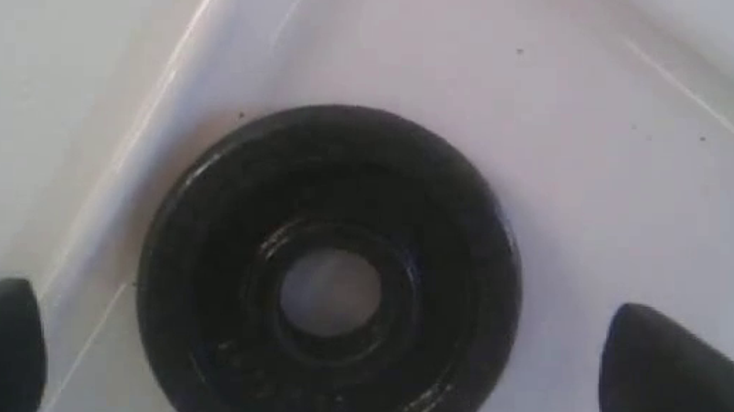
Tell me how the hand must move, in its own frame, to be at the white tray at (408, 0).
right: 1.9 centimetres, then up: 5.6 centimetres, then forward: 7.0 centimetres

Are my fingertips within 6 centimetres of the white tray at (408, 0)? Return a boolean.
false

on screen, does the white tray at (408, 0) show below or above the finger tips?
above

